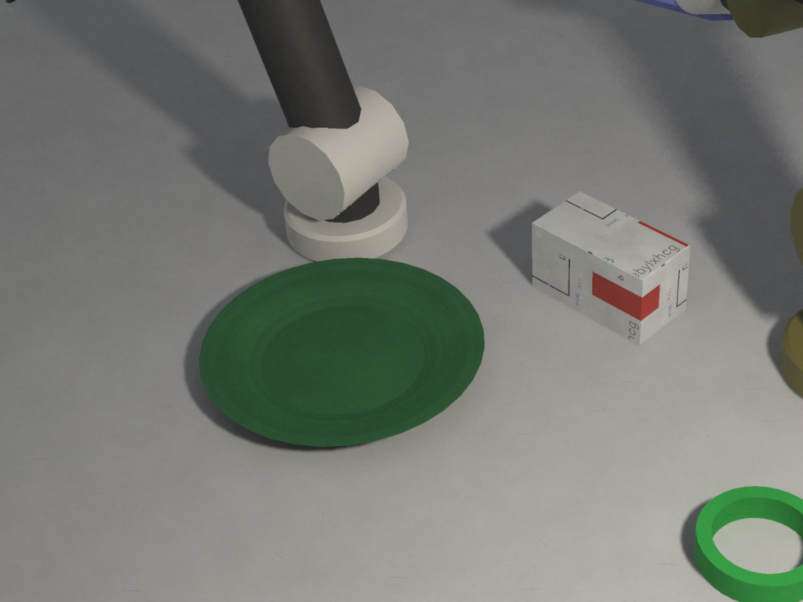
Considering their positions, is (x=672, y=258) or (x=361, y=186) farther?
(x=361, y=186)

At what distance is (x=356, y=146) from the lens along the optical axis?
134.7 cm

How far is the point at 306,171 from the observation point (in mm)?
1356

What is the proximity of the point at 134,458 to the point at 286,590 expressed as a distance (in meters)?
0.20

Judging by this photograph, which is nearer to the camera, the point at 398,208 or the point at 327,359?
the point at 327,359

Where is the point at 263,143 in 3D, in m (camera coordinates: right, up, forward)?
(-0.153, 0.175, 1.588)

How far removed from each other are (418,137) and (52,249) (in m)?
0.41

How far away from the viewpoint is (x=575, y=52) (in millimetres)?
1697

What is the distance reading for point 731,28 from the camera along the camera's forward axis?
171.5 cm

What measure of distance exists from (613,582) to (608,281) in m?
0.30

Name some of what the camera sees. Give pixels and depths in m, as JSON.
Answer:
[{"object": "plate", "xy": [341, 352], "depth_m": 1.299}]

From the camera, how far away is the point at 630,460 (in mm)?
1176

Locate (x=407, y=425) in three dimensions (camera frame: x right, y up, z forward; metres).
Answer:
(0.005, -0.104, 1.199)

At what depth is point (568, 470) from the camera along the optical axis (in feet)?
3.85

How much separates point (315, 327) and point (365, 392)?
10.4cm

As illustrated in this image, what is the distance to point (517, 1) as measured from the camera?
180.5 centimetres

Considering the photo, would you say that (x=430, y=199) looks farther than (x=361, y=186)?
Yes

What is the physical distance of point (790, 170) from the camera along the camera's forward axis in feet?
4.86
